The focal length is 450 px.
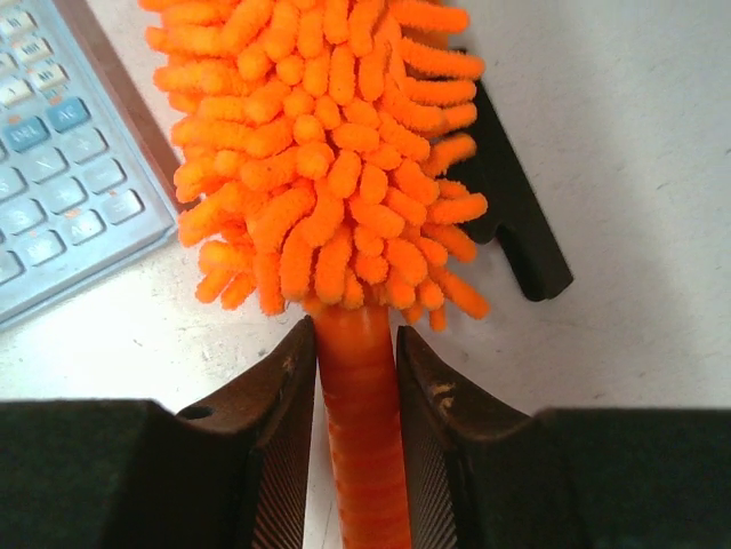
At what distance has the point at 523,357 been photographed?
0.178 meters

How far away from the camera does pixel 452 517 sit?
0.063 meters

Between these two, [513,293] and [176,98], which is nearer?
[176,98]

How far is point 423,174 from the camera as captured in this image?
11.6cm

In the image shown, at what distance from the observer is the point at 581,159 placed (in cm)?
18.3

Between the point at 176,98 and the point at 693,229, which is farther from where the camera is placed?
the point at 693,229

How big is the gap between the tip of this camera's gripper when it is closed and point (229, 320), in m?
0.047

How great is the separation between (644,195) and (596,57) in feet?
0.196

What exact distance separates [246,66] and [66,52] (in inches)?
2.85

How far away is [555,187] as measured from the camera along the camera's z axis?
0.181 m

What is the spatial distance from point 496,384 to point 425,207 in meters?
0.090

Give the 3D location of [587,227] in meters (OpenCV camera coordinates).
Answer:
(0.091, -0.021, 0.183)

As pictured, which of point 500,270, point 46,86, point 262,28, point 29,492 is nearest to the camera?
point 29,492

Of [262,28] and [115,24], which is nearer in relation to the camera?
[262,28]

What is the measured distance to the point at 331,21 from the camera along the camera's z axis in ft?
0.354

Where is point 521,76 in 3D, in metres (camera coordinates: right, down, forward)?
(0.062, -0.081, 0.178)

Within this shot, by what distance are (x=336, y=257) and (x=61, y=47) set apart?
0.360 ft

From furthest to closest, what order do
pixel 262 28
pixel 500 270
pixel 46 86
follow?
pixel 500 270, pixel 46 86, pixel 262 28

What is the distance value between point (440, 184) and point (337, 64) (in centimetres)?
4.4

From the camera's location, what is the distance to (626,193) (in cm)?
18.6

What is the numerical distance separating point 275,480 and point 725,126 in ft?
0.765

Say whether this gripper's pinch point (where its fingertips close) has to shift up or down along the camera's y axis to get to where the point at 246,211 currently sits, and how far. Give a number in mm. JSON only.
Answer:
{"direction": "up", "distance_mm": 34}

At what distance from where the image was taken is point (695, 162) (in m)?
0.192

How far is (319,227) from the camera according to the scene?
108 millimetres

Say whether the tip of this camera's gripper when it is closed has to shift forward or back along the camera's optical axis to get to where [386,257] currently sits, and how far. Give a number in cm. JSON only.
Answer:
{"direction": "back", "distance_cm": 3.2}

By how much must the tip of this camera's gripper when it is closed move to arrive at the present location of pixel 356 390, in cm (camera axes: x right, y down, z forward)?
(-0.1, 1.4, -2.0)

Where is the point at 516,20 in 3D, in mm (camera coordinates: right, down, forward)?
(61, -103, 178)
